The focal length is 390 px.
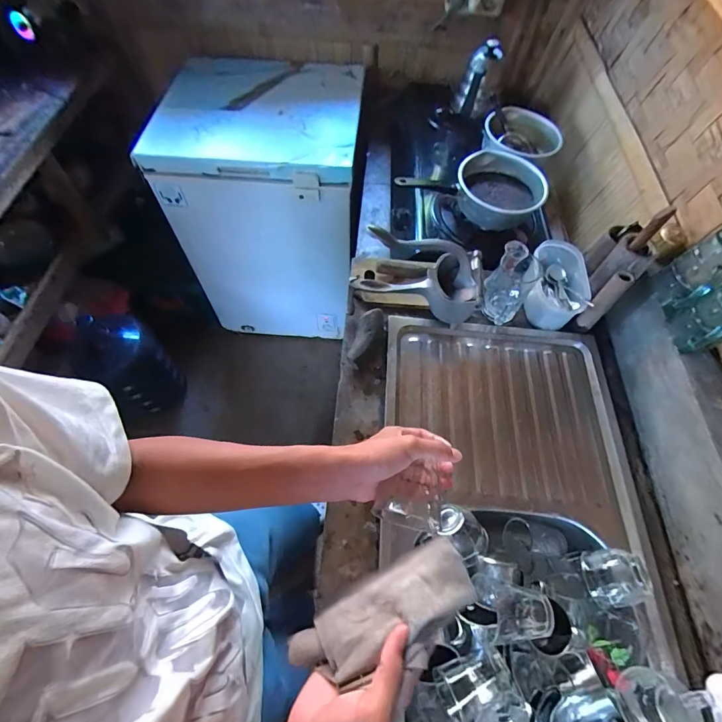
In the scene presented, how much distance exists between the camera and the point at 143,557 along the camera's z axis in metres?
0.327

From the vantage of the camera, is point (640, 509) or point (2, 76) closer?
point (640, 509)

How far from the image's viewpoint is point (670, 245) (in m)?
0.680

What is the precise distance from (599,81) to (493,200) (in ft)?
1.435

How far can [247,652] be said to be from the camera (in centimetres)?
43.7

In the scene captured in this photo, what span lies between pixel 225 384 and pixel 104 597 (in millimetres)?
1585

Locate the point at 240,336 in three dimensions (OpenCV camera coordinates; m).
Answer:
(-0.543, -0.109, 1.752)

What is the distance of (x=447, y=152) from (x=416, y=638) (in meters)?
1.233

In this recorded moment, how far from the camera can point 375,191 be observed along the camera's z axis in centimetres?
110.4

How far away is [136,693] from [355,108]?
48.93 inches

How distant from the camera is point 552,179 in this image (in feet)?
3.568

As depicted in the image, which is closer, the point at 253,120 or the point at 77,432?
the point at 77,432

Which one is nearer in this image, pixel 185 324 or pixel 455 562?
pixel 455 562

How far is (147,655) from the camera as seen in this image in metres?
0.278

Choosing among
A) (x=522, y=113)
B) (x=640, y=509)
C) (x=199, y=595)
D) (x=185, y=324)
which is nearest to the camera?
(x=199, y=595)

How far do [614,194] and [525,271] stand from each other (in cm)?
35.7

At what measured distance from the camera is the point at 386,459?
0.406 meters

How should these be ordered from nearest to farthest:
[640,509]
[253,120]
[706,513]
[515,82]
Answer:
[706,513] → [640,509] → [253,120] → [515,82]

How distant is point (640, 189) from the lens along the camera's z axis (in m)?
0.803

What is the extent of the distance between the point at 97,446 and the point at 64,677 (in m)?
0.174

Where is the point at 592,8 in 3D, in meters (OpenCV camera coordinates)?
(0.622, -0.947, 1.041)

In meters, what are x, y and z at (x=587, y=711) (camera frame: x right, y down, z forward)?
(0.282, 0.437, 0.484)

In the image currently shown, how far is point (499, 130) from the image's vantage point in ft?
3.184
